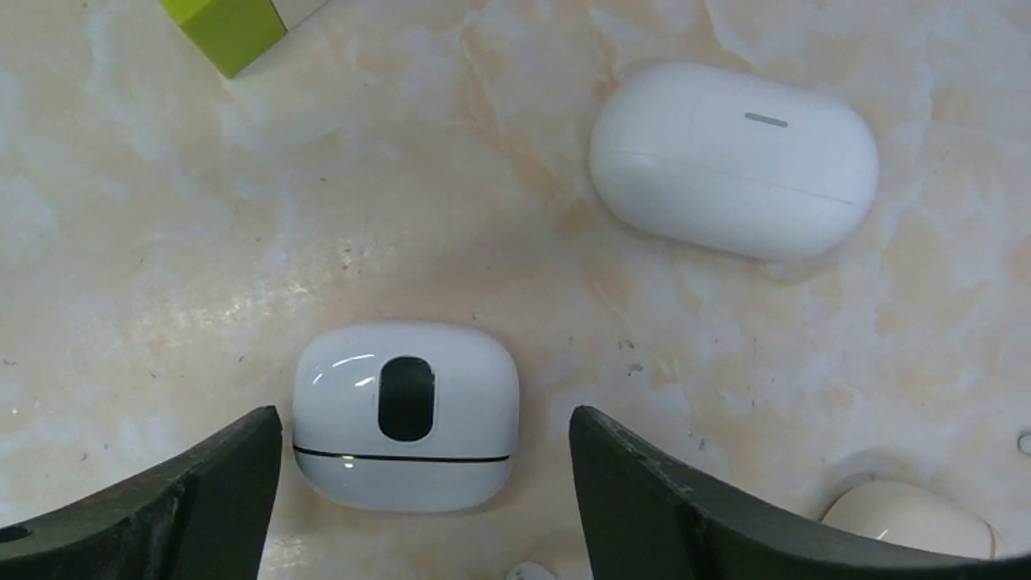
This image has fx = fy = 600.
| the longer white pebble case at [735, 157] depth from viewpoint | 5.2 in. |
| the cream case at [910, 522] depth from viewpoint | 5.7 in. |
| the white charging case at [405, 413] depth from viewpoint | 5.3 in. |
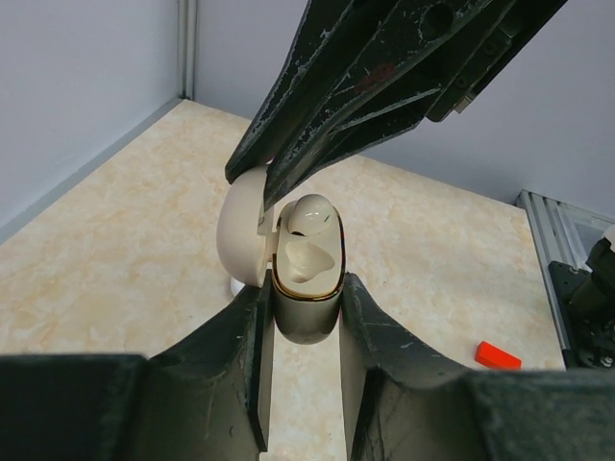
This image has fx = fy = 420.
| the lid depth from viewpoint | 4.7 in. |
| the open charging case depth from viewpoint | 4.9 in. |
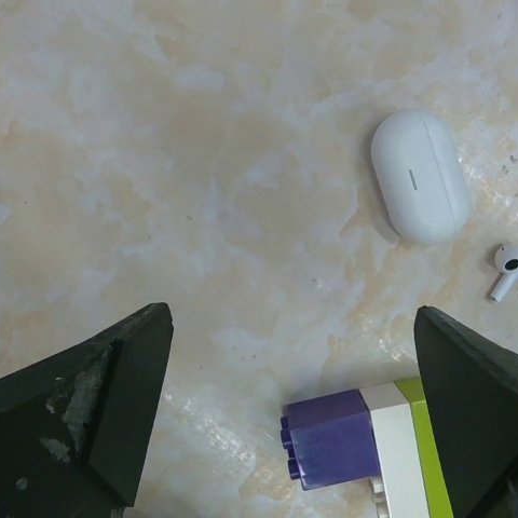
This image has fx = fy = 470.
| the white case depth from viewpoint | 8.7 in. |
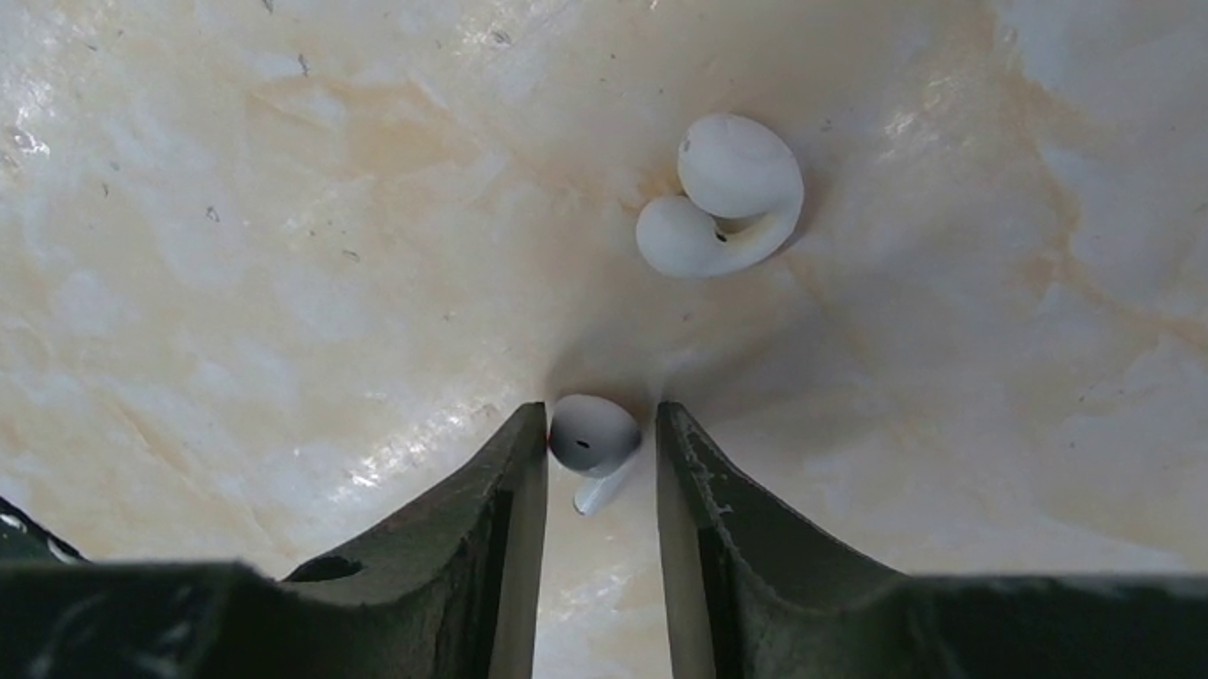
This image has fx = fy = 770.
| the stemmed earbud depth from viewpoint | 5.9 in. |
